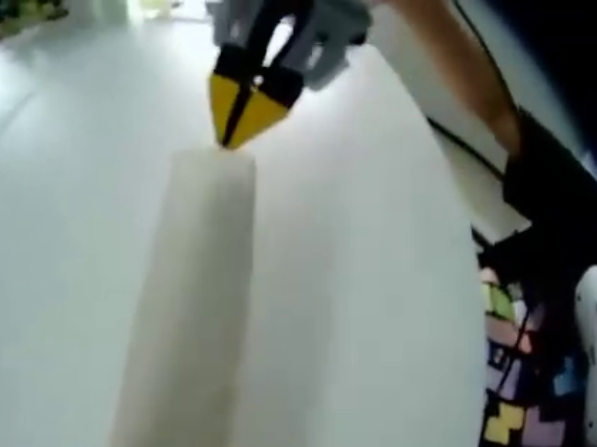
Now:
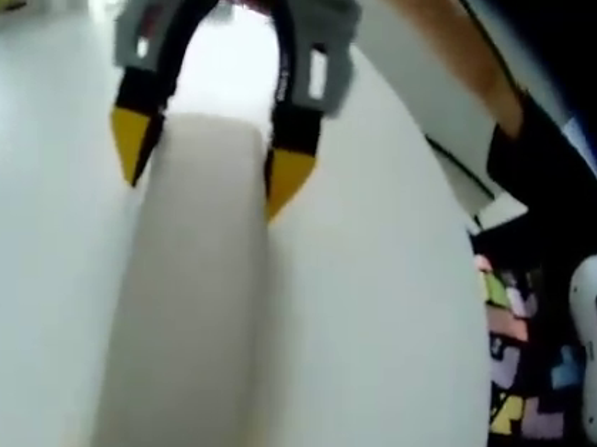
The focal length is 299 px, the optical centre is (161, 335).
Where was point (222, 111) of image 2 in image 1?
hidden
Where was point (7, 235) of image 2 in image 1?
[63, 232]
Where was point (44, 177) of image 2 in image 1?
[93, 184]
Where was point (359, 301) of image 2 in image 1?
[358, 296]
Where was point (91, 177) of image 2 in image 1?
[133, 185]
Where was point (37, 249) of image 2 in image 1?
[87, 245]
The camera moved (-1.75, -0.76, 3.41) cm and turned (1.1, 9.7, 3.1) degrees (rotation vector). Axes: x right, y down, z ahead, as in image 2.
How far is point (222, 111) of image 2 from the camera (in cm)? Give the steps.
In image 1: hidden, so can't triangulate
Depth: about 18.1 cm
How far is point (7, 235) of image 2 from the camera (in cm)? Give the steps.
In image 1: (63, 232)
Lens distortion: too large to triangulate
Depth: about 14.9 cm
